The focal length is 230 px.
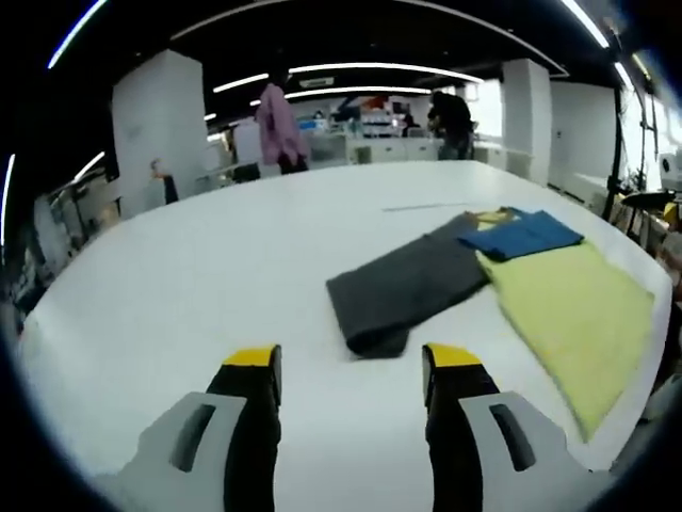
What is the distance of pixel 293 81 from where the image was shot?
14.853ft

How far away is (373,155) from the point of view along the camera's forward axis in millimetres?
2236

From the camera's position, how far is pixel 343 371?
16.9 cm

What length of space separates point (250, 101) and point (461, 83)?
544.6 cm

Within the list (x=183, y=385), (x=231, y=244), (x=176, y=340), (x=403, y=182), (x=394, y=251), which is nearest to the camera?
(x=183, y=385)

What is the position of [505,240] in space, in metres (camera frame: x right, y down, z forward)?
(0.260, -0.018, 0.314)

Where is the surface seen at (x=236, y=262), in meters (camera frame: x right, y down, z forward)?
(-0.184, 0.019, 0.332)

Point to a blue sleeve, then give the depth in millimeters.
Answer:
[522, 235], 326 millimeters

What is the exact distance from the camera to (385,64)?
369.4 centimetres

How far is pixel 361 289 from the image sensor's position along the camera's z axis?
25.3 centimetres

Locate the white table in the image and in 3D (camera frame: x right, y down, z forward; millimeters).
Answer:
[213, 277], at (-210, 41, 300)

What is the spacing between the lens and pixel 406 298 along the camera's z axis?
235 mm

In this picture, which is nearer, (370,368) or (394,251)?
(370,368)

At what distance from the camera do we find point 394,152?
2250mm

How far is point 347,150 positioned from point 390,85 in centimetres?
458.7

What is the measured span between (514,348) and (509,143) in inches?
187.40

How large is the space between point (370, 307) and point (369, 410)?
107 mm

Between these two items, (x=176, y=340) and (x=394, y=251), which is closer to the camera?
(x=176, y=340)

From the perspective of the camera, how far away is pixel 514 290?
219 mm

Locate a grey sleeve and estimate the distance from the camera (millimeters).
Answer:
(410, 288), 249 millimeters
